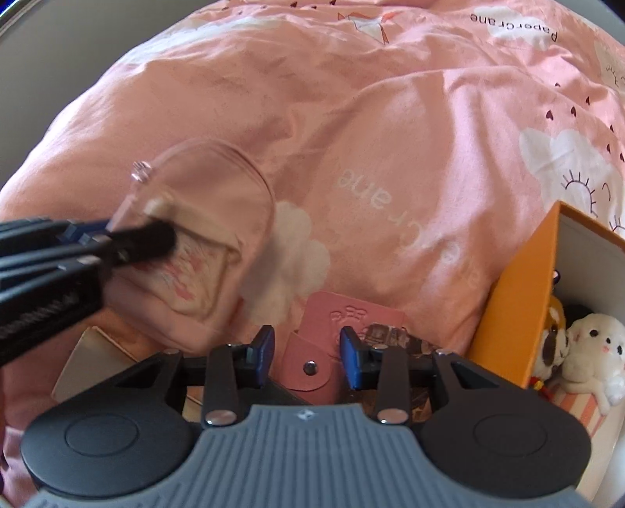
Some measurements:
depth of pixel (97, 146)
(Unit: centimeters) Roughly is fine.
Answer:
15
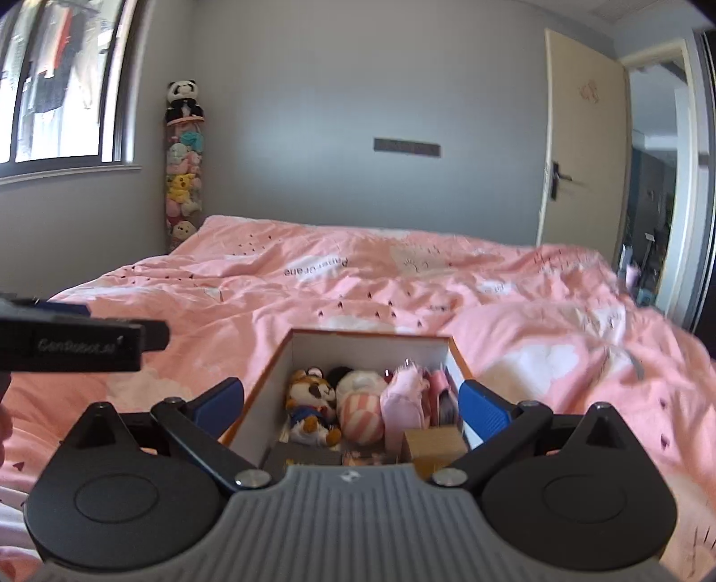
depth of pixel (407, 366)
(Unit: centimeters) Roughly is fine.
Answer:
43
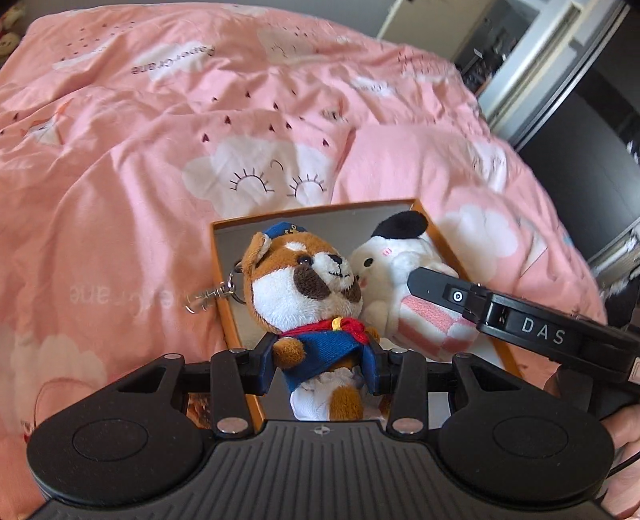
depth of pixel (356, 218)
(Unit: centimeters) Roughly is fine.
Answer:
29
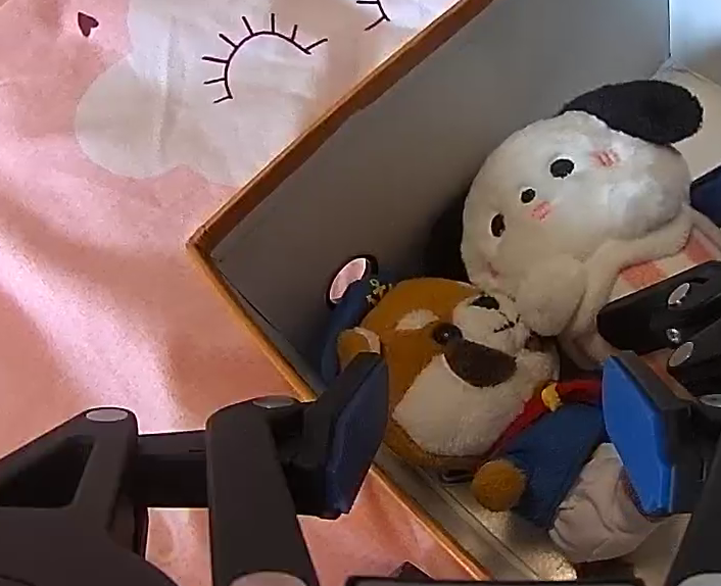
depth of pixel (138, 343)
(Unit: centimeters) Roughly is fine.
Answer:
27
